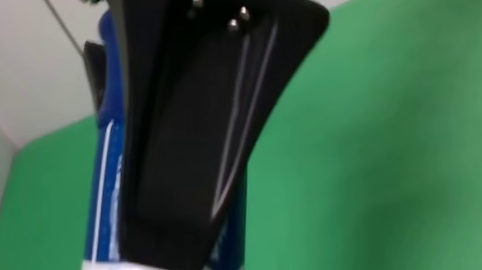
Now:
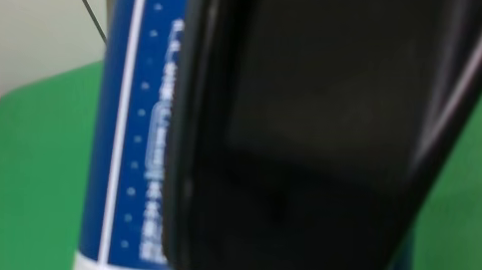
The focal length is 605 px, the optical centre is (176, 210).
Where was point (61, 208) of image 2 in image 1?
[79, 237]
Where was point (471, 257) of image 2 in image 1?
[399, 246]
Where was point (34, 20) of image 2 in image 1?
[43, 81]
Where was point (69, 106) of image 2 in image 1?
[78, 150]
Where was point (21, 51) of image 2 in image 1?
[34, 107]
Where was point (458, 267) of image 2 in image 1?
[390, 254]
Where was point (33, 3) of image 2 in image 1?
[41, 67]
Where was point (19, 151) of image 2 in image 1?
[40, 193]
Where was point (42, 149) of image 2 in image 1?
[59, 190]
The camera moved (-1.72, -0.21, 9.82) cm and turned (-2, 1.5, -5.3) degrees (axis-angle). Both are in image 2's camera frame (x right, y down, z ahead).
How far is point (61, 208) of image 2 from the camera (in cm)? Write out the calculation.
Same point in image 1: (79, 237)
Lens distortion: small
Without the rotation = (79, 237) rotated by (2, -1.5, 5.3) degrees = (62, 206)
Parallax in y = 206 − 208 = -2 px, too small to triangulate
Depth ≈ 49.7 cm
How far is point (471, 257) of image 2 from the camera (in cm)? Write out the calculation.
Same point in image 1: (399, 246)
Lens distortion: small
Without the rotation = (399, 246) rotated by (2, -1.5, 5.3) degrees = (378, 244)
Parallax in x = 378 − 471 = -93 px
Pixels from centre = 378 − 176 = 202 px
Depth = (focal length × move right − pixels from centre × move ahead) ÷ parallax = (605 × (-1.72) − 202 × 9.82) ÷ (-93) = (-1040.6 − 1983.64) ÷ (-93) = -3024.24 ÷ (-93) = 32.5 cm
